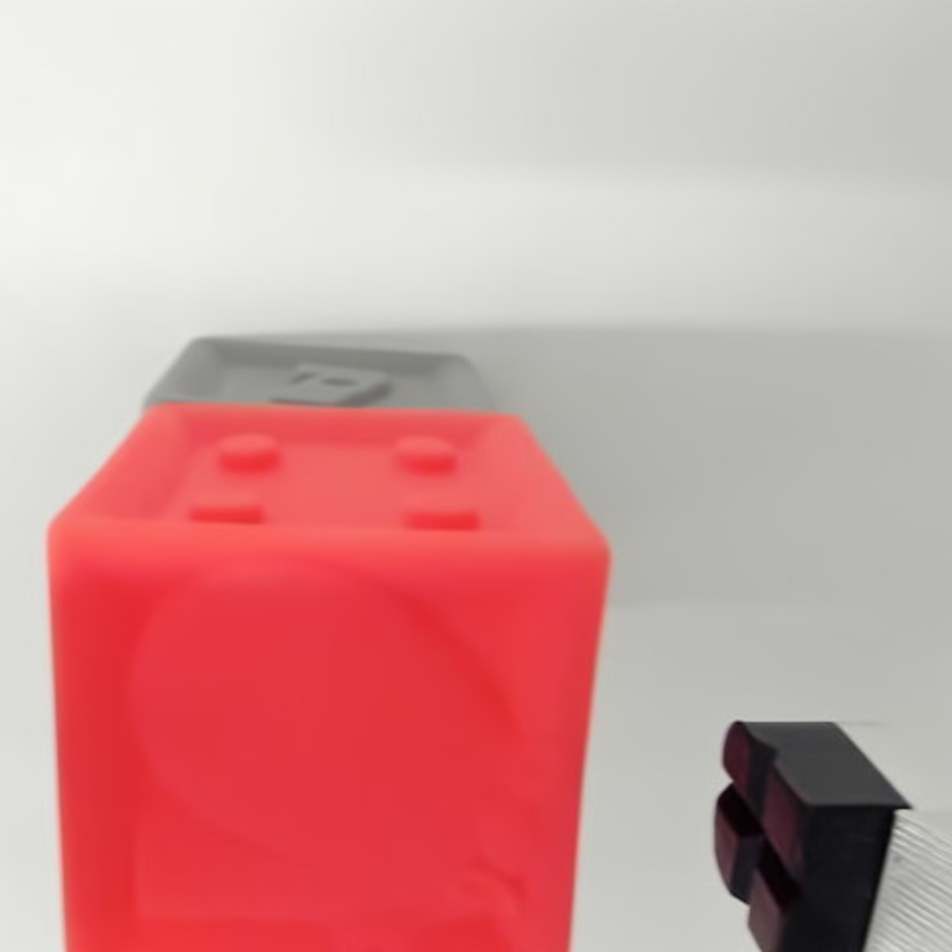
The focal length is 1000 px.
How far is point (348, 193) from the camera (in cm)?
18.7
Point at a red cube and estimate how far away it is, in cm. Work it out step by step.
Position in the image: (330, 613)
Opposite edges: (56, 678), (592, 678)
Size in the image = 592 - 56 = 536 px
Real size: about 5.3 cm
Depth = focal length * real size / size in the image = 1000 * 5.3 / 536 = 9.9 cm
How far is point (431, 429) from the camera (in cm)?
14.0
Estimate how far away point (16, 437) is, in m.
0.200
